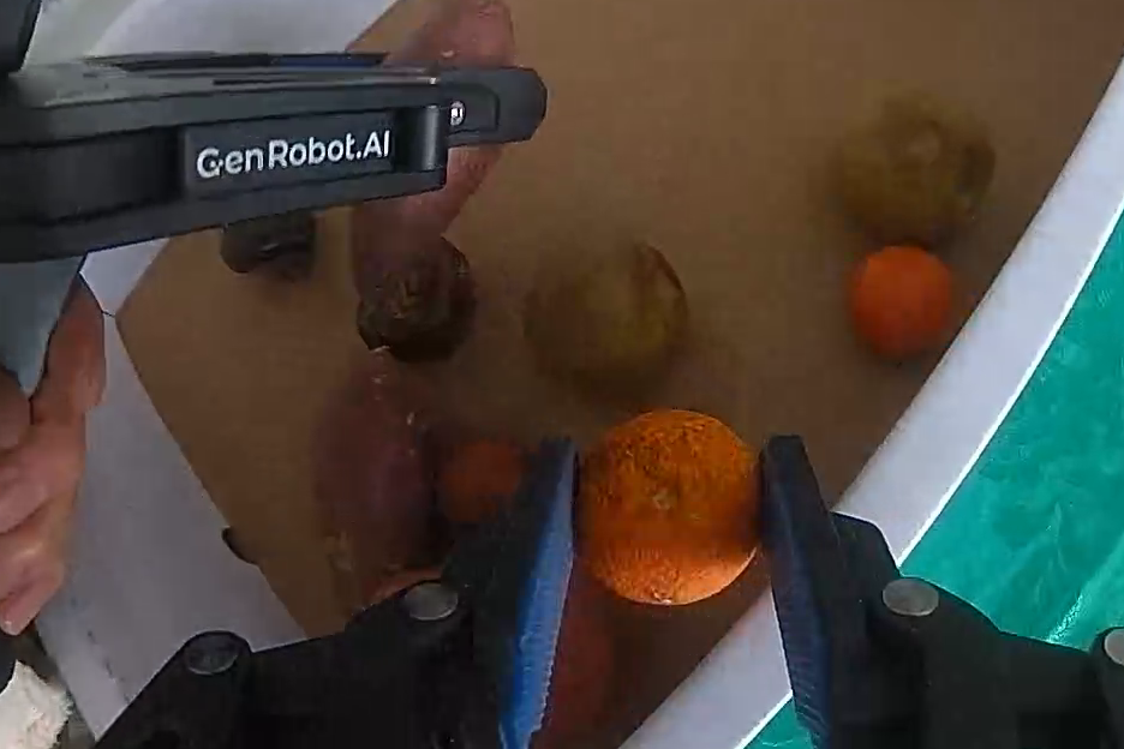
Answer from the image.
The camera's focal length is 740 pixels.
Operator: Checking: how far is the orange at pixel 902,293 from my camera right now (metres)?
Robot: About 0.205 metres
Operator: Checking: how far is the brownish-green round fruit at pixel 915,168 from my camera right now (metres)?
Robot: About 0.207 metres
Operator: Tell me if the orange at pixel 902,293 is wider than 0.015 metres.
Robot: Yep
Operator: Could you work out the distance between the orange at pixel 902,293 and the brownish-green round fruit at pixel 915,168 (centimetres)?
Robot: About 3.7 centimetres
